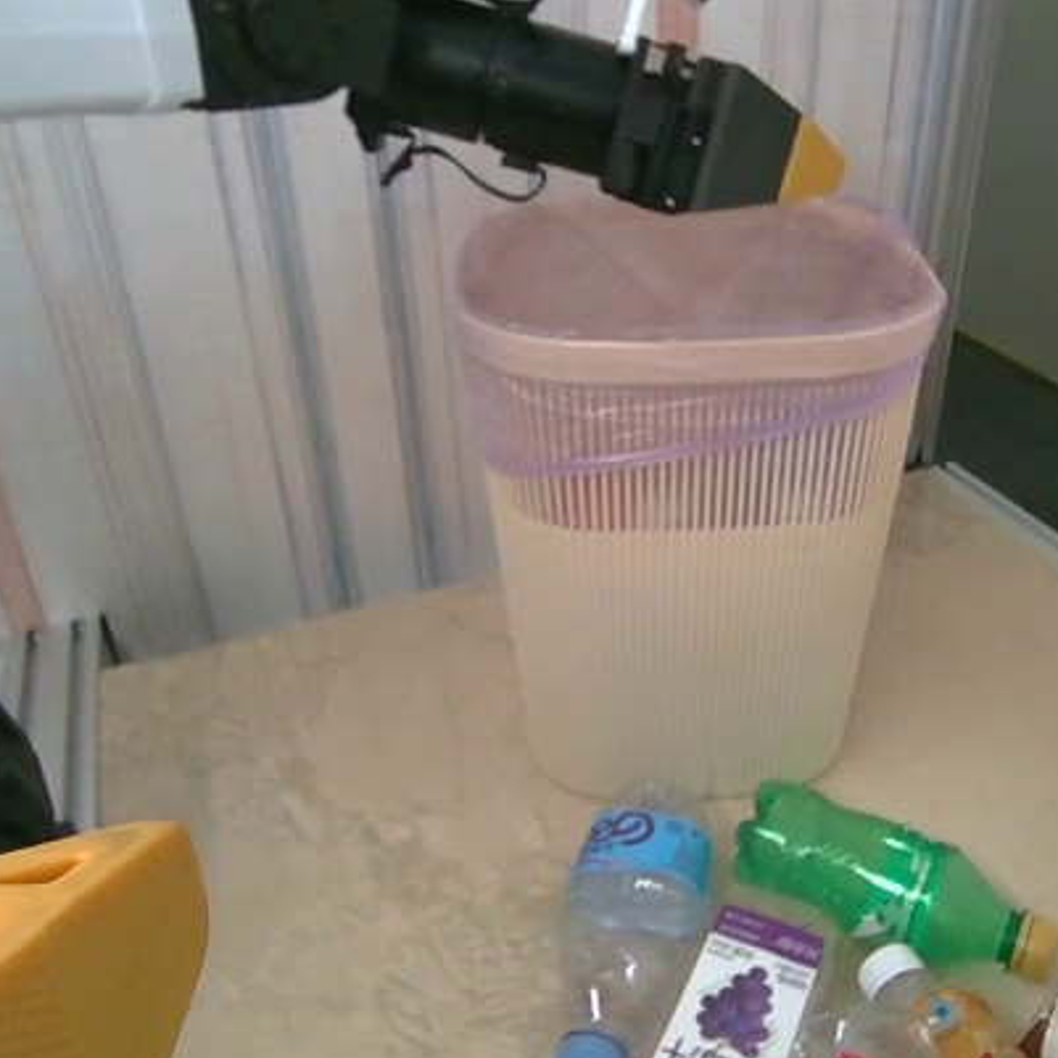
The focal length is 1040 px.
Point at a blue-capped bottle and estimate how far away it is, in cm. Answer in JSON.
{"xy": [639, 893], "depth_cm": 50.9}
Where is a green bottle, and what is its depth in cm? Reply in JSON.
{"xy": [898, 885], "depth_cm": 50.4}
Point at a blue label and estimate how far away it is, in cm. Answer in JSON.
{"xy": [629, 840], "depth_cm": 52.9}
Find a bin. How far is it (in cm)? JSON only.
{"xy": [692, 386], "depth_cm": 45.0}
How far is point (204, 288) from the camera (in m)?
0.71
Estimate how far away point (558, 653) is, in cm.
55.6
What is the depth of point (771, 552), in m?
0.50
